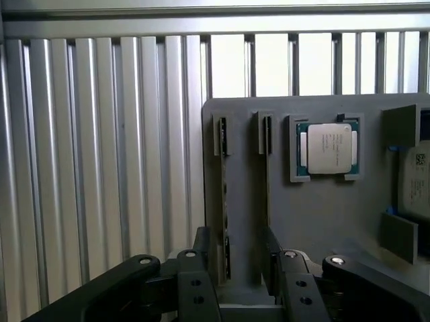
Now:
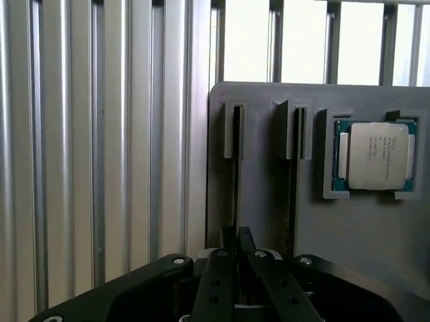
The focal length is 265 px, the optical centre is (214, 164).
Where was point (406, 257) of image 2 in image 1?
[359, 225]
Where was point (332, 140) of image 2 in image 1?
[295, 138]
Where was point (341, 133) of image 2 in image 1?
[301, 133]
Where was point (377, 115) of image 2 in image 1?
[329, 117]
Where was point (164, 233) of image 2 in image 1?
[174, 215]
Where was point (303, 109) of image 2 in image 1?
[269, 117]
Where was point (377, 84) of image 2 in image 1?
[330, 93]
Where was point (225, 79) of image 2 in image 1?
[213, 96]
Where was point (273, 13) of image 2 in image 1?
[248, 43]
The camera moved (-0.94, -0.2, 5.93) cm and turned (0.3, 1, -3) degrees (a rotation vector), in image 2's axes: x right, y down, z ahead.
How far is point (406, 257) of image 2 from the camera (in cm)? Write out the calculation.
Match in image 1: (359, 225)
Lens distortion: small
With the camera's turn undone = (359, 225) rotated by (-0.3, -1, 3) degrees = (350, 233)
Shift in x = 350 - 406 = -56 px
Pixels from centre = 350 - 214 = 136 px
Depth = (focal length × move right - pixels from centre × move ahead) / shift = (265 × (-0.94) - 136 × 5.93) / (-56) = (-249.1 - 806.48) / (-56) = -1055.58 / (-56) = 18.8 cm
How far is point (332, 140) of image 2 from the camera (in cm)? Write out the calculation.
Match in image 1: (295, 138)
Lens distortion: small
With the camera's turn undone = (295, 138) rotated by (-0.3, -1, 3) degrees = (291, 144)
Shift in x = 291 - 332 = -41 px
Pixels from centre = 291 - 214 = 77 px
Depth = (focal length × move right - pixels from centre × move ahead) / shift = (265 × (-0.94) - 77 × 5.93) / (-41) = (-249.1 - 456.61) / (-41) = -705.71 / (-41) = 17.2 cm
